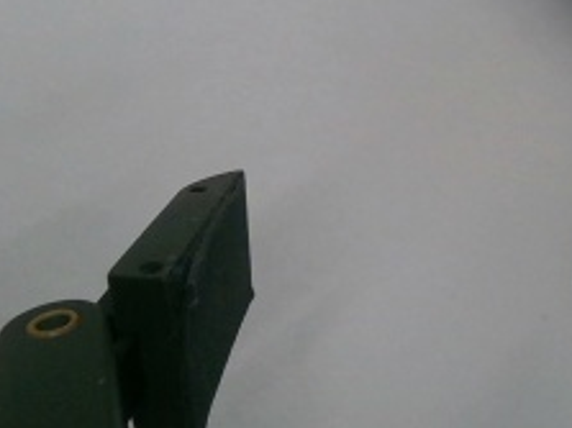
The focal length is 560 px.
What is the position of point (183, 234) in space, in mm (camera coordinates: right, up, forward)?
(-14, -3, 83)

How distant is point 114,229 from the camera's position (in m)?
0.17

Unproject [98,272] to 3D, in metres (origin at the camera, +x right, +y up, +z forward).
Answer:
(-0.051, -0.016, 0.163)

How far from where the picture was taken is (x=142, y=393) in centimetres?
7.7

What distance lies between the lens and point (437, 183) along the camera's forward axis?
215 mm

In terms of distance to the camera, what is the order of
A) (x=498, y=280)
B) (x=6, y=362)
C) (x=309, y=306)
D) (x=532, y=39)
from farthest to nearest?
(x=532, y=39) → (x=498, y=280) → (x=309, y=306) → (x=6, y=362)

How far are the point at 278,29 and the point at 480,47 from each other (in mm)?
108

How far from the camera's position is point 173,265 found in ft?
0.24

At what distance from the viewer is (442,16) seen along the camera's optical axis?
0.902 ft

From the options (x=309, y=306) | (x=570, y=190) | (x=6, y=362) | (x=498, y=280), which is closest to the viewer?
(x=6, y=362)

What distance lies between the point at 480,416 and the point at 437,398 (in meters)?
0.02

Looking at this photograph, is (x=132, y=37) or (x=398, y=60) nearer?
(x=132, y=37)

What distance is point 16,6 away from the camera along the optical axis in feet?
0.67

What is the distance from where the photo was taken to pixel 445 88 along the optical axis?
246mm

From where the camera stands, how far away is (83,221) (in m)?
0.17

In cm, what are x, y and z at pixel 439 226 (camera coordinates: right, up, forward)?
(5.8, -0.5, 20.4)

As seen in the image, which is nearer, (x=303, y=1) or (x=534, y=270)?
(x=534, y=270)

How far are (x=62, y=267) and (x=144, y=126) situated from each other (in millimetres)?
55

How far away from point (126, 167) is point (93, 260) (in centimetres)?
3.3

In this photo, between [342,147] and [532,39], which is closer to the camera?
[342,147]

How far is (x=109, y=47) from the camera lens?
205mm

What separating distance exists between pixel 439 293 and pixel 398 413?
0.149ft

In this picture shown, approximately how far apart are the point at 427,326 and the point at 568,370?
5.6 cm
